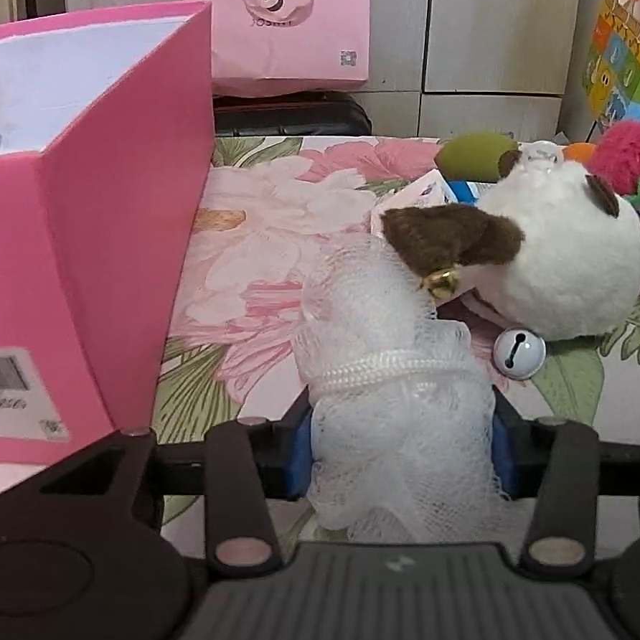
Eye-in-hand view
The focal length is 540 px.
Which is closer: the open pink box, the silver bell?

open pink box

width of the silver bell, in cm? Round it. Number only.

2

